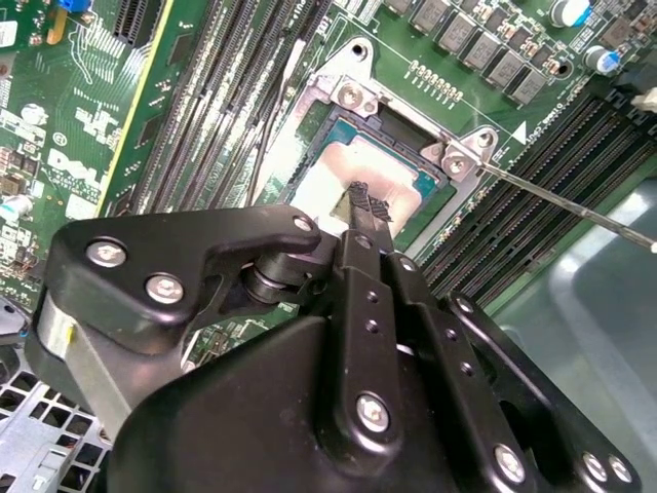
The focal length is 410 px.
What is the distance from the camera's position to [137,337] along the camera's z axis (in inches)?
2.60

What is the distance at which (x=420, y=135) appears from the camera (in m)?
0.15

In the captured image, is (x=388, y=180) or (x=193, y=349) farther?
(x=193, y=349)

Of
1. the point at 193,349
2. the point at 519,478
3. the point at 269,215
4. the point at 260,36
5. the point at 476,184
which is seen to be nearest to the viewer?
the point at 519,478

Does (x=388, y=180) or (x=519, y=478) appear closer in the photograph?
(x=519, y=478)

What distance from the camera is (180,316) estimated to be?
2.65 inches

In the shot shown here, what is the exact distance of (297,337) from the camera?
0.08 meters

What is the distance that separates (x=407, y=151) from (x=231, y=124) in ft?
0.21

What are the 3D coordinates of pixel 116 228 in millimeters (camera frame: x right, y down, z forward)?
(-39, -3, 76)

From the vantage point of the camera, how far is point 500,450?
6.6cm

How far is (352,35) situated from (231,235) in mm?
84

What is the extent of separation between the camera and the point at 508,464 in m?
0.06

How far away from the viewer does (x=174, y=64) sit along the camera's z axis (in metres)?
0.13

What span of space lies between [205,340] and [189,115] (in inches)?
4.58

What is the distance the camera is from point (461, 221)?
169 millimetres

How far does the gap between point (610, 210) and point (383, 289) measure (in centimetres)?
12.4

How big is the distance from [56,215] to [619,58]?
225mm

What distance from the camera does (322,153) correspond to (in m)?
0.15

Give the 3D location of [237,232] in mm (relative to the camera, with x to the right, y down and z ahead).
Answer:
(-21, -3, 95)

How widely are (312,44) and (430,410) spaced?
0.12 m

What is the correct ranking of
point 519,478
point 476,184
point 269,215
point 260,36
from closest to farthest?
point 519,478, point 269,215, point 260,36, point 476,184

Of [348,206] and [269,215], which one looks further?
[348,206]

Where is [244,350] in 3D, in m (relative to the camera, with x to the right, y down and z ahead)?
(-0.014, 0.018, 0.070)
